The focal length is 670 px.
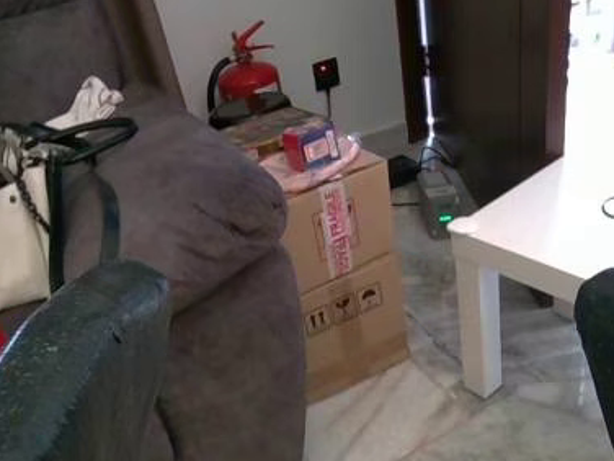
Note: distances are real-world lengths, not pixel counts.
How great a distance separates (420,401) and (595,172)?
496 mm

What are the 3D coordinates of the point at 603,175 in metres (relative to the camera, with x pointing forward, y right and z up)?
(1.076, 0.489, 0.090)

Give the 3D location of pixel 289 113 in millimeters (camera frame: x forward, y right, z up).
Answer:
(1228, -33, 215)

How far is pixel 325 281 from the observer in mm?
1108

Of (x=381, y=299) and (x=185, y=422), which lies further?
(x=381, y=299)

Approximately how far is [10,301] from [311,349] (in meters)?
0.502

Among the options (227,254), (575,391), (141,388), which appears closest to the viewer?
(141,388)

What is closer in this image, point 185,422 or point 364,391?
point 185,422

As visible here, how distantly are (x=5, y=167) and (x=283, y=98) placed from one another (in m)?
0.740

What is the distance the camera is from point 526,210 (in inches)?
40.19

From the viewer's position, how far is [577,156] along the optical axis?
3.777 ft

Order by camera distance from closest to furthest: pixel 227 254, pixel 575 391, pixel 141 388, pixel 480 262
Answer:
pixel 141 388
pixel 227 254
pixel 480 262
pixel 575 391

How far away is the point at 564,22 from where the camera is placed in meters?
1.056

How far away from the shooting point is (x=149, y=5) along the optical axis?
1.412m

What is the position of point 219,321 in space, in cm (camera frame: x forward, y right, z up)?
(82.2, -11.0, -11.4)

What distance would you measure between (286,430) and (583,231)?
517mm

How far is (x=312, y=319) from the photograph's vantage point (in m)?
1.125

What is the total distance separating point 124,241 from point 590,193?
2.343 ft

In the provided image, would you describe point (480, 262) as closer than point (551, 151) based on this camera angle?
Yes

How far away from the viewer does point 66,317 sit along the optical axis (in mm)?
77

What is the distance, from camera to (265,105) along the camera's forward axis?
1434 millimetres

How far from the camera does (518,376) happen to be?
1175mm

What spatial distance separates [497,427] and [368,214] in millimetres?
418
